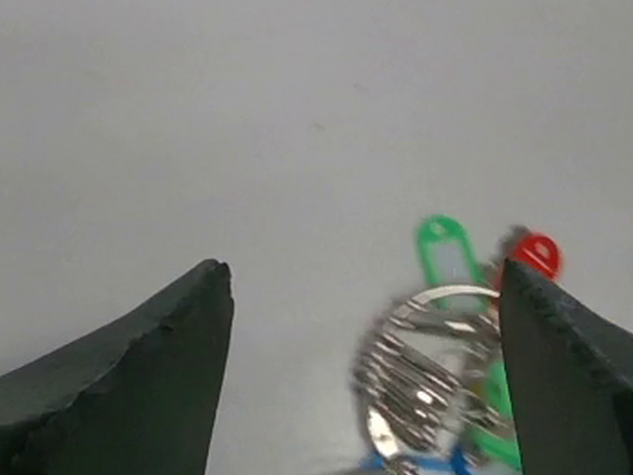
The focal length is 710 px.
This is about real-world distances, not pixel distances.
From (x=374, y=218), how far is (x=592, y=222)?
10.2 centimetres

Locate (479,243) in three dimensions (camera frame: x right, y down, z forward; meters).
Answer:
(0.070, 0.003, 0.303)

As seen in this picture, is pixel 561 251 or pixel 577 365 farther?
pixel 561 251

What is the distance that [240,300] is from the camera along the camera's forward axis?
0.919ft

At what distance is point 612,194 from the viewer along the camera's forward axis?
32.0 centimetres

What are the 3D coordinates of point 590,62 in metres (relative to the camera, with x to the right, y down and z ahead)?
(0.136, -0.087, 0.338)

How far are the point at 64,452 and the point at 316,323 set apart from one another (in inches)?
8.43

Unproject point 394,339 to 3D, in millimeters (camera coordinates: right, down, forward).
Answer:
(31, 40, 285)

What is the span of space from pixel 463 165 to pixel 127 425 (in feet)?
0.809

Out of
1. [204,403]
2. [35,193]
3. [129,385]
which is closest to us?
[129,385]

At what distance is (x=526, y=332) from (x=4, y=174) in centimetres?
22.6

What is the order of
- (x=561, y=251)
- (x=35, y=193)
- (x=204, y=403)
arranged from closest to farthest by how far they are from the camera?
(x=204, y=403)
(x=35, y=193)
(x=561, y=251)

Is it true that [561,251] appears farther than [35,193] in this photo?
Yes

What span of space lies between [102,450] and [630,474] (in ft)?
0.180

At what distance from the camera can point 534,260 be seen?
30.0 cm

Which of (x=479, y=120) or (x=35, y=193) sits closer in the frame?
(x=35, y=193)

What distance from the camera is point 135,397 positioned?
90mm

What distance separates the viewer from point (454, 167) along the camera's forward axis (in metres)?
0.310

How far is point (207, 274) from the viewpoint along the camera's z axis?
13.3cm

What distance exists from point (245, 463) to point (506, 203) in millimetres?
152

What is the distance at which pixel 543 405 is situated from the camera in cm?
10.6

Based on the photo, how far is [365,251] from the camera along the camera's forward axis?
0.963 ft

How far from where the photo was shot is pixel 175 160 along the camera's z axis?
290 mm
